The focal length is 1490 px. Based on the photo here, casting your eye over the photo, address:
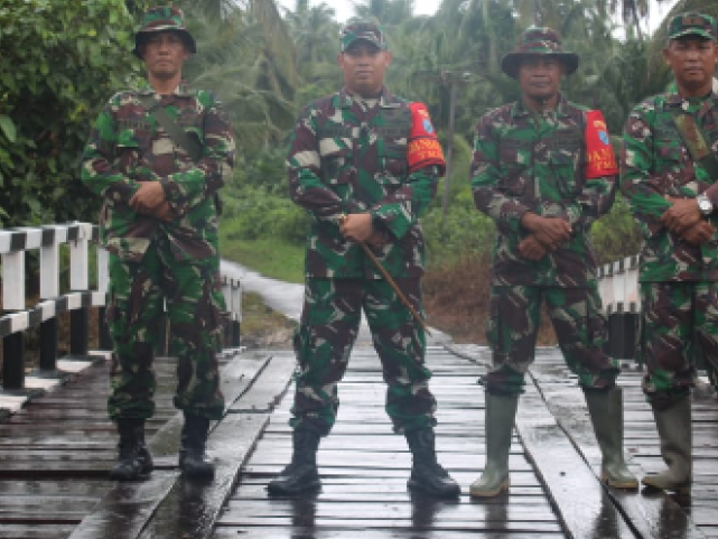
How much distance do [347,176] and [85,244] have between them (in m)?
4.31

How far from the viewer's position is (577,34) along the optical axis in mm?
54365

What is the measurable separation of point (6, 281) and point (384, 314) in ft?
9.73

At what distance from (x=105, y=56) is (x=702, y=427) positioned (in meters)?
5.85

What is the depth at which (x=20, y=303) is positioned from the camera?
7880mm

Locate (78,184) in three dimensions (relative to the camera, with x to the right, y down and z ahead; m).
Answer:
(-2.20, -0.67, 11.70)

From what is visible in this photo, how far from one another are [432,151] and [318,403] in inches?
41.7

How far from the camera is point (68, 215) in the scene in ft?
38.7

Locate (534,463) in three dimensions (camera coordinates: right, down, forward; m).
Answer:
(0.74, 0.81, 6.27)

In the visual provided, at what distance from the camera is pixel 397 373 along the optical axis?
18.8 ft

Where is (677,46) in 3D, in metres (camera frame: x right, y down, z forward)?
(1.19, -0.83, 5.56)

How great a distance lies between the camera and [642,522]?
5096 millimetres

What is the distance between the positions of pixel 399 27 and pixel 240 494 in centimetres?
6413

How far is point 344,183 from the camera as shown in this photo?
5648mm

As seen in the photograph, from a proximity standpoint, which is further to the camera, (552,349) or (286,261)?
(286,261)

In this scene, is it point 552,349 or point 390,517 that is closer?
point 390,517

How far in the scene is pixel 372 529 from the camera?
5.10 m

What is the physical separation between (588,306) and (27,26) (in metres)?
6.70

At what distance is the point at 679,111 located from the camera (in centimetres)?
557

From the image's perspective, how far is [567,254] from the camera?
222 inches

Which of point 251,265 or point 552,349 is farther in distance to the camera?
point 251,265

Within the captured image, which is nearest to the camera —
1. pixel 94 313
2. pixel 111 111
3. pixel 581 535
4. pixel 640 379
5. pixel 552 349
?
pixel 581 535

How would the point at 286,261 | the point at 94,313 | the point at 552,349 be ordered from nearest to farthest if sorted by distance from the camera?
1. the point at 552,349
2. the point at 94,313
3. the point at 286,261
